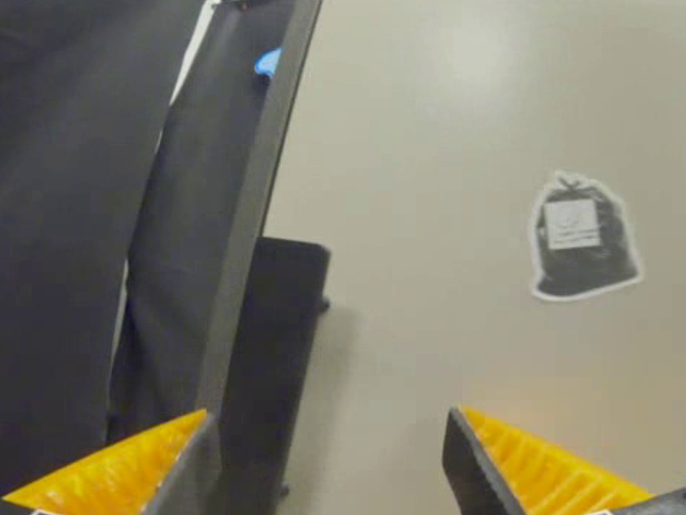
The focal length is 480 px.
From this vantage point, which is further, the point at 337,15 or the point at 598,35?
the point at 337,15

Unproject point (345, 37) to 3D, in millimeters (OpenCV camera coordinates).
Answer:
(2, -140, 235)

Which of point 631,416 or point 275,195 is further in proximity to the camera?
point 275,195

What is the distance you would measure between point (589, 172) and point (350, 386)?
14.0 cm

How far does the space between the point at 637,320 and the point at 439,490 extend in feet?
0.352

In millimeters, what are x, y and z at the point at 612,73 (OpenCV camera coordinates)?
(119, -89, 164)

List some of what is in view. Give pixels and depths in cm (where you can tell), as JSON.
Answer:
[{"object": "dark handle", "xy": [265, 386]}, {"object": "closed cabinet door", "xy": [630, 284], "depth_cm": 15.0}]

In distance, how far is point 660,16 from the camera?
6.05 inches

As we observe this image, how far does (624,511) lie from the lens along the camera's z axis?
7.1 centimetres

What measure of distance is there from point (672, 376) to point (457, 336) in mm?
88

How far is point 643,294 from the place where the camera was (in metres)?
0.147

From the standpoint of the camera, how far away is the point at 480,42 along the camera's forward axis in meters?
0.196

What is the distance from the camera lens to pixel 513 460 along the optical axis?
11.2 cm

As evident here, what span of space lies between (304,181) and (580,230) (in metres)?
0.131

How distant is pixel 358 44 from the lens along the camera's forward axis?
9.05 inches

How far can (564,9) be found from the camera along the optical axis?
0.178 m

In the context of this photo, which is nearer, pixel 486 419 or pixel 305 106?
pixel 486 419

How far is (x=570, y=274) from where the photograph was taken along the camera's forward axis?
6.37 inches
